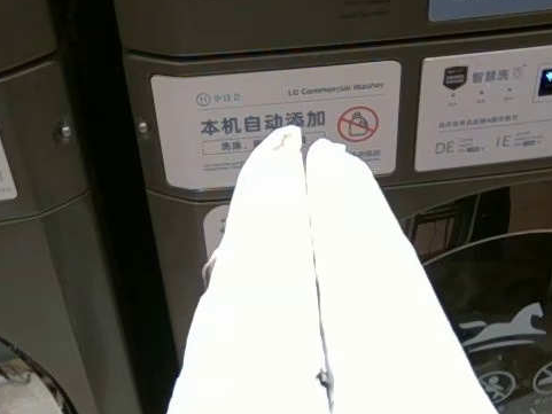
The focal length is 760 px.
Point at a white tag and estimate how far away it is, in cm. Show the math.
Location: (220, 110)
Edges: (159, 134), (396, 118)
Size in the image = √((396 - 159)² + (134 - 118)²) = 238 px
Physical size ≈ 18.9 cm
Distance from the camera = focal length × physical size / size in the image = 760 × 18.9 / 238 = 60.4 cm
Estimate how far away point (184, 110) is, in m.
0.59
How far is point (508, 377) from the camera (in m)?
0.83
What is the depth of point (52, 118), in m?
0.61
